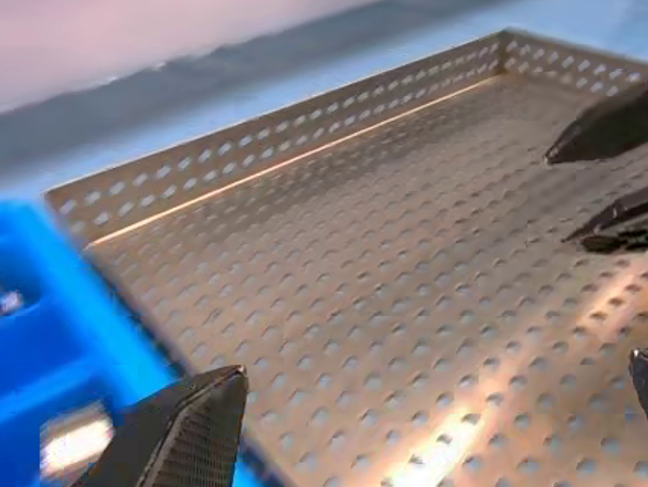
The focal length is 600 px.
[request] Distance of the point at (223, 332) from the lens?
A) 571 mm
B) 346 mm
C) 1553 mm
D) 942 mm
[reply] B
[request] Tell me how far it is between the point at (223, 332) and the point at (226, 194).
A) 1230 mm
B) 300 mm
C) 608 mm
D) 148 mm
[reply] D
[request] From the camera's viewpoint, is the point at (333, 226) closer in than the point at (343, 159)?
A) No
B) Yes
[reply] B
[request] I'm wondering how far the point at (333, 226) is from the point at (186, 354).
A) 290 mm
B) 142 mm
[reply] B
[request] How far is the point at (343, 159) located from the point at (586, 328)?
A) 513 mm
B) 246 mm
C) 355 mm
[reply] B
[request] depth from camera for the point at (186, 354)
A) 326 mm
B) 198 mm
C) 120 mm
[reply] A
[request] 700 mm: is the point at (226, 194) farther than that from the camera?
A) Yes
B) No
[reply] B
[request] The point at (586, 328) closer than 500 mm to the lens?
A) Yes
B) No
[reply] A
